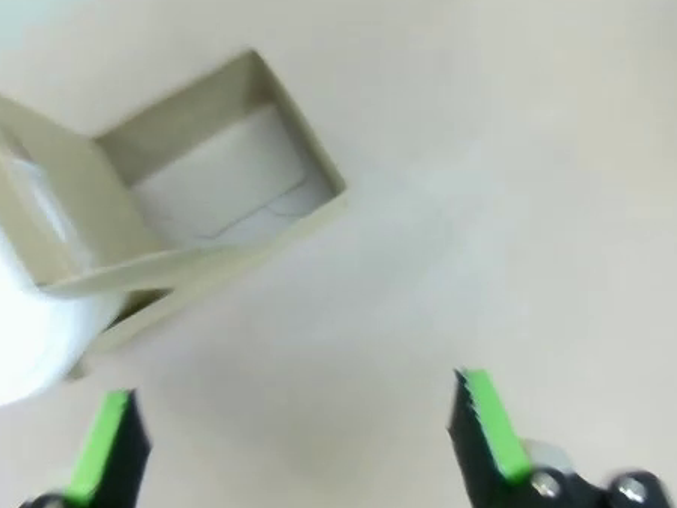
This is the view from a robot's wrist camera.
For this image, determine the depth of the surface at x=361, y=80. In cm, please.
34 cm
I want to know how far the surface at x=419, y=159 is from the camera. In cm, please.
34 cm
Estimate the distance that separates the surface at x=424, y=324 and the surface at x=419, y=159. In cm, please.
10 cm
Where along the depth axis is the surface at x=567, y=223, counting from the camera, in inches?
13 in
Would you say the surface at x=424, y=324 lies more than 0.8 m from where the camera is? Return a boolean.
False
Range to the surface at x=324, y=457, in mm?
331 mm
